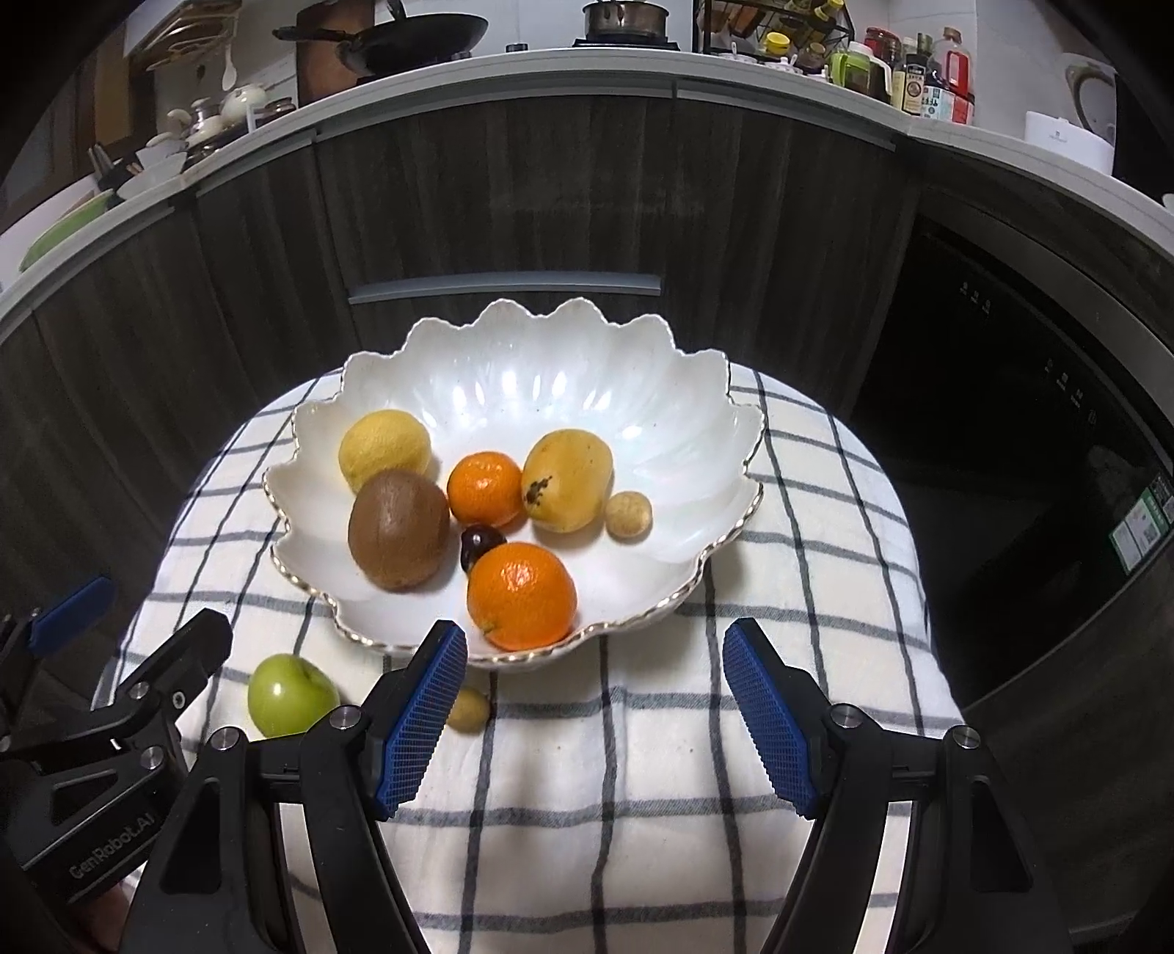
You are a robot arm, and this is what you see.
The yellow speckled fruit seen at column 385, row 439 stays where it is. Does the small tan fruit seen at column 629, row 511 need to be moved left or right to reach it? Left
How far should the small tan fruit seen at column 629, row 511 move left/right, up/down and forward/back, in the camera's frame, to reach where the white scalloped bowl seen at column 495, row 382 is? Left by 9.7 cm, then up by 10.0 cm, then forward by 9.6 cm
Is the gripper opening of 6.3 cm too narrow to fit around the small tan fruit seen at column 629, row 511? (yes/no) No
